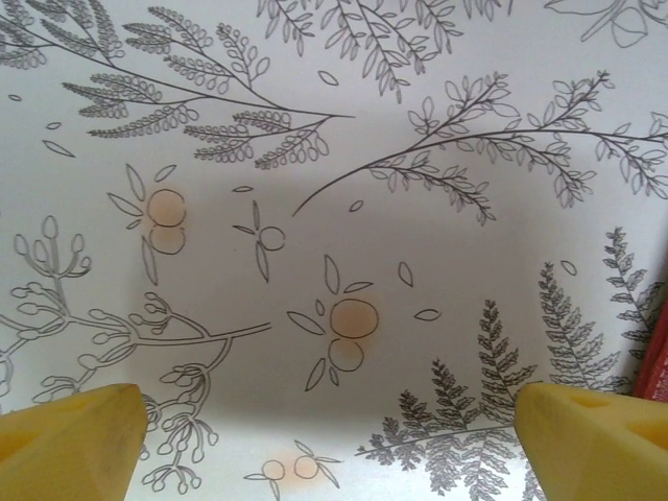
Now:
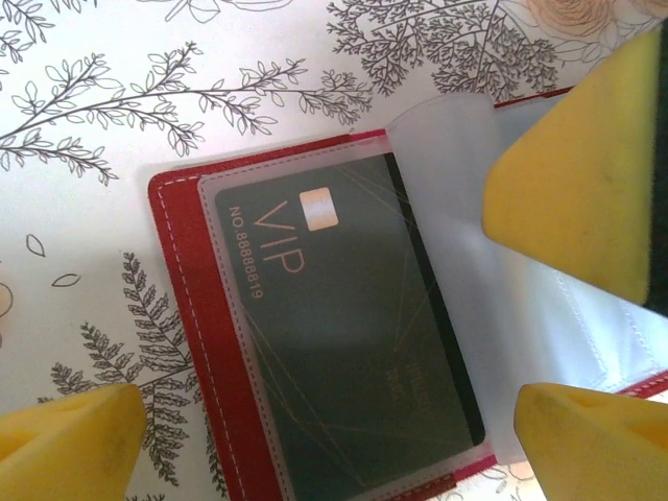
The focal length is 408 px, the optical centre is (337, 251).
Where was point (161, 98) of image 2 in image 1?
[556, 136]
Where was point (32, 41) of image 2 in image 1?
[438, 50]
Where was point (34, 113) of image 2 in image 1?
[429, 133]
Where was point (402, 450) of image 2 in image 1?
out of view
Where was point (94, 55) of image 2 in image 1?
[496, 75]
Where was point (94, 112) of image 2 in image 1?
[485, 141]
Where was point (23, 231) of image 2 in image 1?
[397, 257]
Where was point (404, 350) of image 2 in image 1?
out of view
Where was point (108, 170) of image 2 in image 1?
[486, 209]
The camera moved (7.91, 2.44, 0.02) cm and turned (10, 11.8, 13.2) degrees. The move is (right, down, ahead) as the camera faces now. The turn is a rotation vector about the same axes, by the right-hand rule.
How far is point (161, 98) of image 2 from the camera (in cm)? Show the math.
In image 1: (556, 136)
Lens distortion: small
Without the rotation = (556, 136) rotated by (-10, -11.8, -13.2) degrees = (432, 183)
Parallax in x = 432 - 161 = 271 px
Pixels from centre = 432 - 337 = 95 px
Depth = (focal length * move right - pixels from centre * move ahead) / parallax = (408 * 7.91 - 95 * 0.02) / 271 = (3227.28 - 1.9) / 271 = 3225.38 / 271 = 11.9 cm
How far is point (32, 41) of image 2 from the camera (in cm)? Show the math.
In image 1: (438, 50)
Lens distortion: small
Without the rotation = (438, 50) rotated by (-10, -11.8, -13.2) degrees = (312, 128)
Parallax in x = 312 - 32 = 280 px
Pixels from centre = 312 - 337 = -25 px
Depth = (focal length * move right - pixels from centre * move ahead) / parallax = (408 * 7.91 - (-25) * 0.02) / 280 = (3227.28 - (-0.5)) / 280 = 3227.78 / 280 = 11.5 cm
